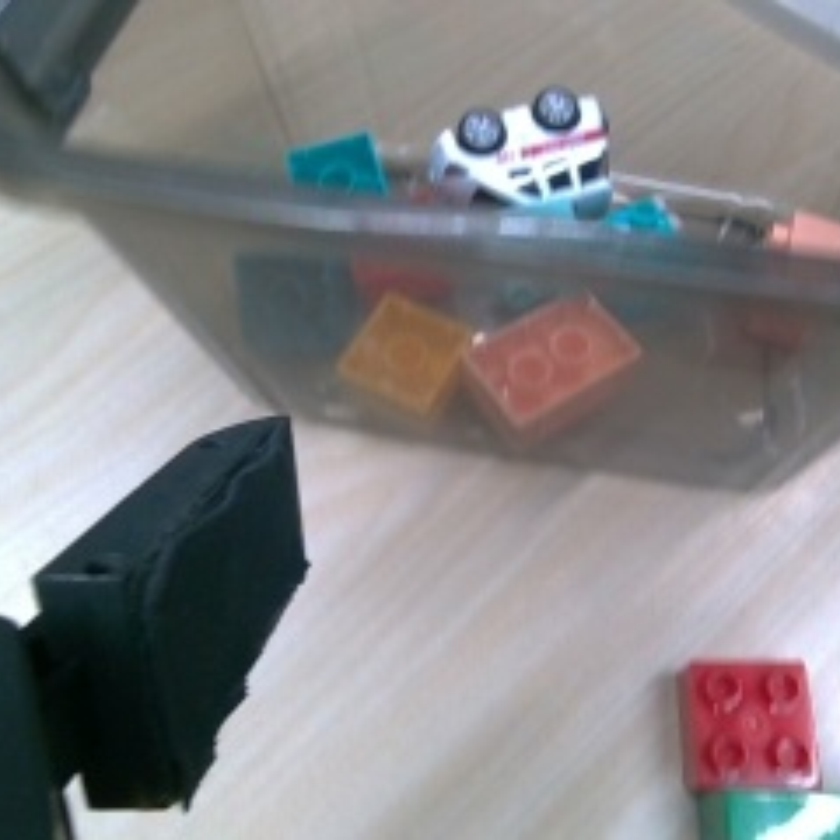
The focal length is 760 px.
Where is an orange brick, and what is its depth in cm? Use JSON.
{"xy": [397, 362], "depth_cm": 20.2}
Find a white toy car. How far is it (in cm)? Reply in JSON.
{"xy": [516, 159], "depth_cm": 25.6}
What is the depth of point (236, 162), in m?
0.251
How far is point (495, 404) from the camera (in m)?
0.216
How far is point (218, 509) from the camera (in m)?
0.076
